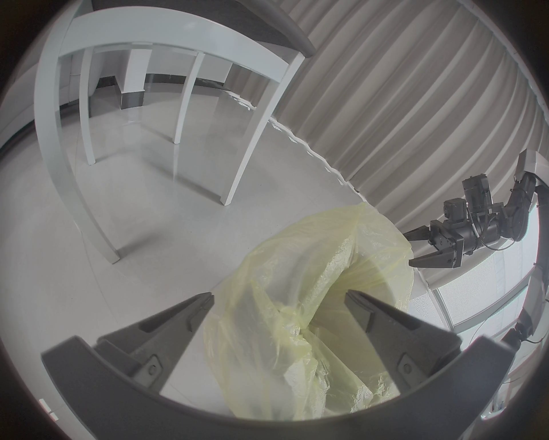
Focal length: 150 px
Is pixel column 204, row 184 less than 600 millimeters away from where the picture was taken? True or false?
True
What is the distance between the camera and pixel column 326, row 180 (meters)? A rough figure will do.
The camera is 1.03 meters from pixel column 326, row 180.
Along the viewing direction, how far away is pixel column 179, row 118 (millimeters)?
Somewhere near 419 millimeters.
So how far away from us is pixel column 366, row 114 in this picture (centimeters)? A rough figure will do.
The camera is 90 centimeters from pixel column 366, row 114.
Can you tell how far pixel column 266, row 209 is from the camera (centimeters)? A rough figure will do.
The depth is 53 centimeters.
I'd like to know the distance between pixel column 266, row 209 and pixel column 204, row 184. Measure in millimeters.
They're about 229 millimeters apart.
